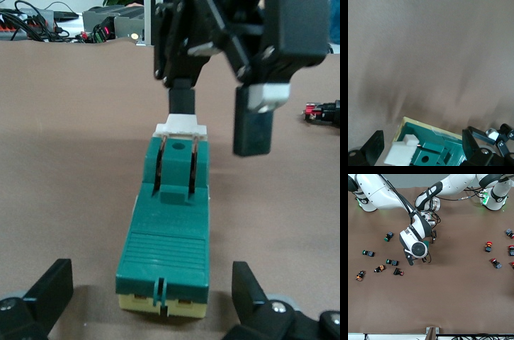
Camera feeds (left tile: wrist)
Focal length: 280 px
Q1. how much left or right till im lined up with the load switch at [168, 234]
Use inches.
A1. 0.4 inches to the right

